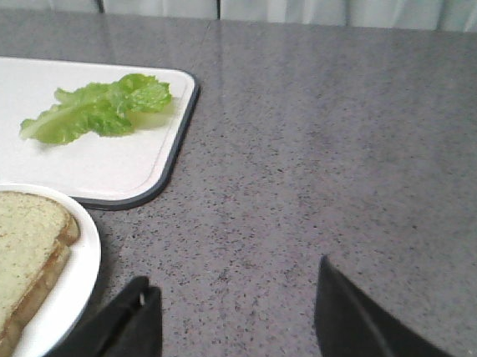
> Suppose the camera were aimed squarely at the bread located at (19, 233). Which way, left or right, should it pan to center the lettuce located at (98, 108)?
right
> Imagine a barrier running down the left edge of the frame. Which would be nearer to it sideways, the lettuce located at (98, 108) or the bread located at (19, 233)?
the bread
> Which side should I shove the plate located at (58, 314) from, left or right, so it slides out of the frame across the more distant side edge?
left
